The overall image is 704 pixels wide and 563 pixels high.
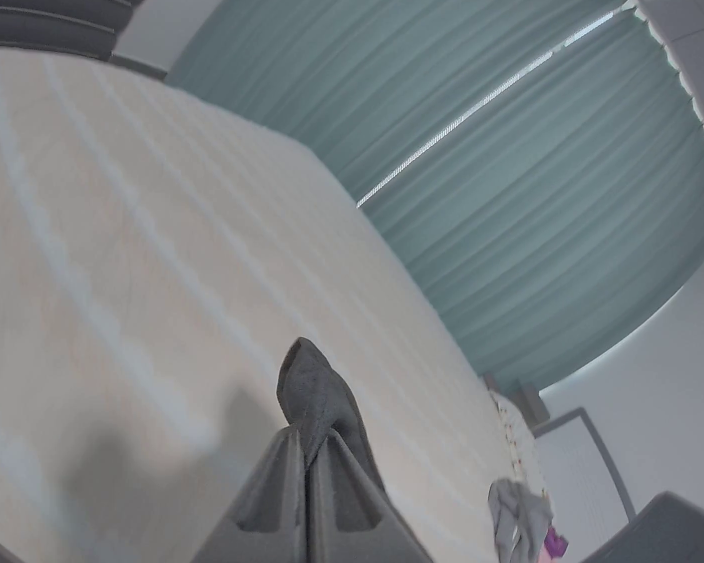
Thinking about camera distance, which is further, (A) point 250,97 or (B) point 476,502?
(A) point 250,97

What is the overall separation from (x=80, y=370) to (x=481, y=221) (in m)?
1.521

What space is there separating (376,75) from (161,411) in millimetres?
1581

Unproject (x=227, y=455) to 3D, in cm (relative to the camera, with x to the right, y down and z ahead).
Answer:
(-6.8, 9.9, 11.7)

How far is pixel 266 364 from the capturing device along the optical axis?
0.185 m

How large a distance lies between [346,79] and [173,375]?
5.128ft

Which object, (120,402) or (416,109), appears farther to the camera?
(416,109)

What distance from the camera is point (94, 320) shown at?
0.094m

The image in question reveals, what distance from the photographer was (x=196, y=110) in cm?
36.9

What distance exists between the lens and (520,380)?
1.566m

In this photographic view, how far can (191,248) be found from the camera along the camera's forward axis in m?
0.186

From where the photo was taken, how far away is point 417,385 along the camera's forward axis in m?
0.425

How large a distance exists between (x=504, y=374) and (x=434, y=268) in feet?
2.938

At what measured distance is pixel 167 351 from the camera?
0.406 ft

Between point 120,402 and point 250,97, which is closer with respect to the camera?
point 120,402

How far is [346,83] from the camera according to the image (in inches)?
47.41

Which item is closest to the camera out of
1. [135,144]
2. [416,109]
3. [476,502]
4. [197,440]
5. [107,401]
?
[107,401]

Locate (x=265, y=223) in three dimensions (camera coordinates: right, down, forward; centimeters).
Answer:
(-11.0, -7.7, 31.7)

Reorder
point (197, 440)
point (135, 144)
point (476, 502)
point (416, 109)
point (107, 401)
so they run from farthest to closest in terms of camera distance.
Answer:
point (416, 109) > point (476, 502) > point (135, 144) > point (197, 440) > point (107, 401)

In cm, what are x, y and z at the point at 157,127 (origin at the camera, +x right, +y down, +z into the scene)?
(-23.1, -19.9, 23.9)

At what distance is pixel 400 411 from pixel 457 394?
40.3cm

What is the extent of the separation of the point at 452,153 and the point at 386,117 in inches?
14.90

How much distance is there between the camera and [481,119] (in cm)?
115.1
